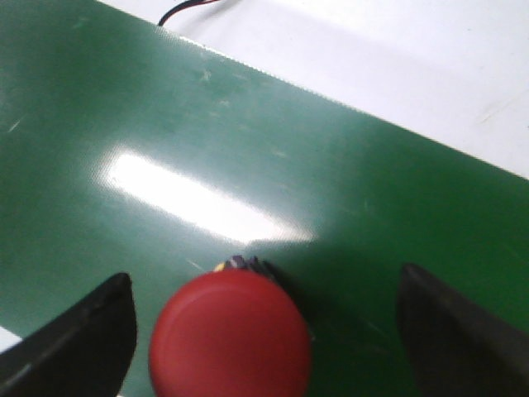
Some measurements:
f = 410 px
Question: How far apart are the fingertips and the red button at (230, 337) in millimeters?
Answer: 22 mm

